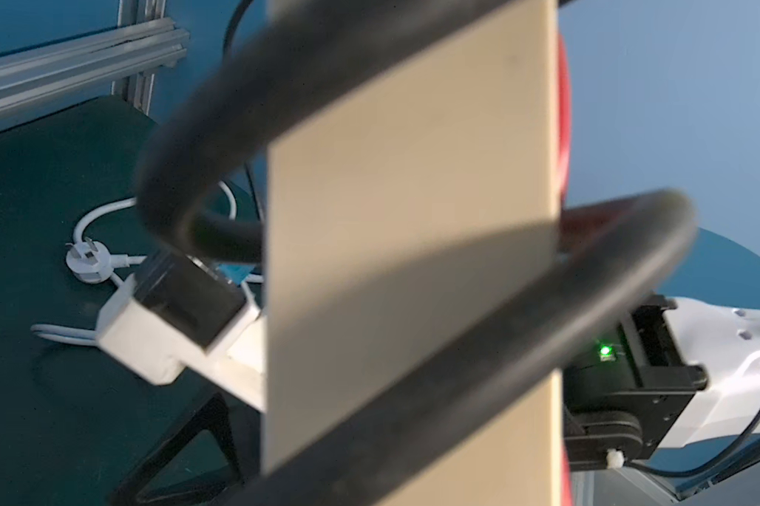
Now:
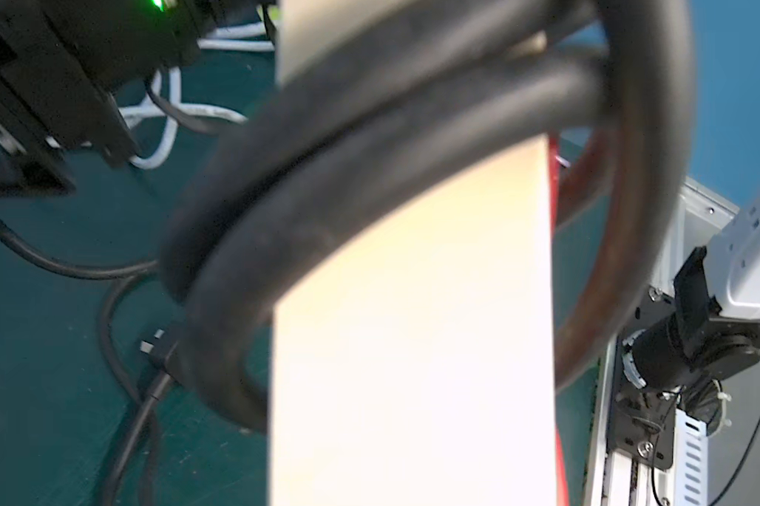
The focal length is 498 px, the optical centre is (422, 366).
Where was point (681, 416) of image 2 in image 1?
out of view
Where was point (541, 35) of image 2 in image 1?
moved
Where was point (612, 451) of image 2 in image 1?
out of view
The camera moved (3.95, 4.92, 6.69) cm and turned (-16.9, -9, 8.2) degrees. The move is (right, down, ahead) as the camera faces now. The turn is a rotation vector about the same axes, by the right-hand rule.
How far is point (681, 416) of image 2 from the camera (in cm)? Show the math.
Match in image 1: out of view, so can't triangulate
Depth ≈ 51.5 cm
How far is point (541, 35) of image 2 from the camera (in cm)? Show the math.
Match in image 1: it moved, so can't triangulate
Depth ≈ 5.5 cm
